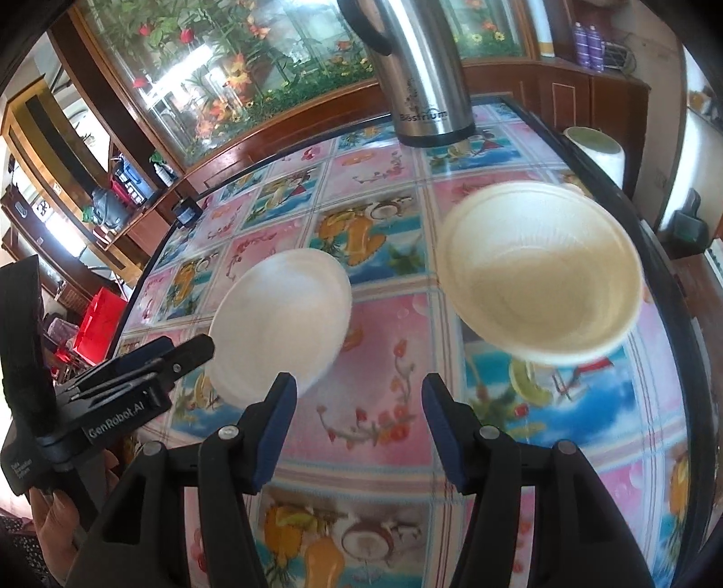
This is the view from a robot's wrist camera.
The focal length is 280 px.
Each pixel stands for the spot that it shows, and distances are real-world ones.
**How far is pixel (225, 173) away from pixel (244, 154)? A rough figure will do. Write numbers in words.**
Sixteen centimetres

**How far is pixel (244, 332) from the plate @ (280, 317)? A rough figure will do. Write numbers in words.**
Four centimetres

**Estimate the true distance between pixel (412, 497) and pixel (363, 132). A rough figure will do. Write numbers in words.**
Fifty-three centimetres

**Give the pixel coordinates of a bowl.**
(542, 276)

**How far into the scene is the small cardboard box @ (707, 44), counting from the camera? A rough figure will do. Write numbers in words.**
Not visible

